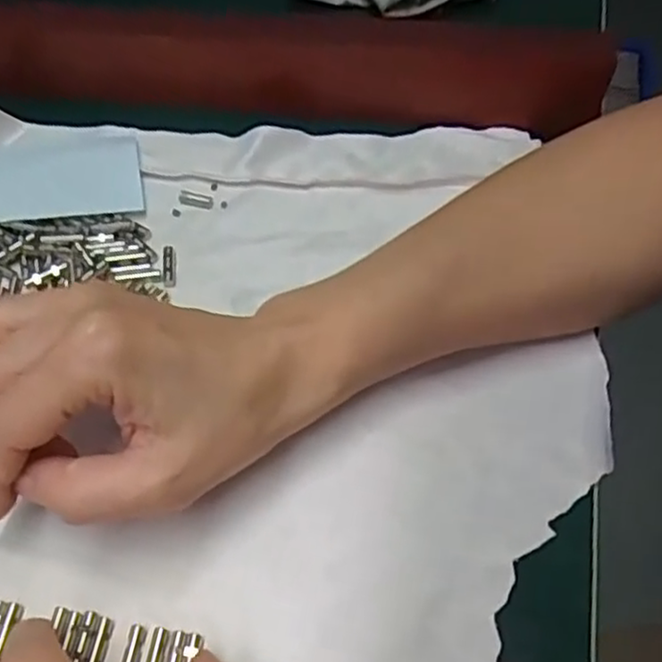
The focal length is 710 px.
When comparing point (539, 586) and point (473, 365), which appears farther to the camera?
point (473, 365)

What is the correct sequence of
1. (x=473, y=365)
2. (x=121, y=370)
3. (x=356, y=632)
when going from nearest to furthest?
1. (x=121, y=370)
2. (x=356, y=632)
3. (x=473, y=365)

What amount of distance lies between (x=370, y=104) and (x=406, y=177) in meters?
0.069

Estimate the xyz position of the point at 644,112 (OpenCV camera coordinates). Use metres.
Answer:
(0.119, -0.083, 0.299)

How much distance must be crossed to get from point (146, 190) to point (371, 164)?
10.7 cm

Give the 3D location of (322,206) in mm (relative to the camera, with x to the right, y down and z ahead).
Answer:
(-5, -56, 334)

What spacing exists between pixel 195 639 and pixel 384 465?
8.9 centimetres

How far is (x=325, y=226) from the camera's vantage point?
0.329 m

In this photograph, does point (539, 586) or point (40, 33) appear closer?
point (539, 586)

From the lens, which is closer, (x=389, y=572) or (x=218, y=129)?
(x=389, y=572)

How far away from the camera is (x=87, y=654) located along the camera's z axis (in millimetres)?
204

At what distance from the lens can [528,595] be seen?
0.227 m

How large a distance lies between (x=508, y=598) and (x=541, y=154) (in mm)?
172

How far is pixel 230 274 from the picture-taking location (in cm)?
31.1

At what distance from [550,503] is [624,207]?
0.111m

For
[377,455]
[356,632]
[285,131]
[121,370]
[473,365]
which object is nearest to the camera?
[121,370]

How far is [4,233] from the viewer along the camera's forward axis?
0.308 metres

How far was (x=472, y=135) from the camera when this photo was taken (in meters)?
0.367

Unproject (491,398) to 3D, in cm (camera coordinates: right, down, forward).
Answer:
(6.0, 2.6, 27.5)

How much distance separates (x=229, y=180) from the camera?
13.56 inches

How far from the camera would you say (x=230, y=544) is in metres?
0.232

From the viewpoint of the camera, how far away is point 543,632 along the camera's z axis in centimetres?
22.1

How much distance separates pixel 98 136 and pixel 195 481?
0.224m
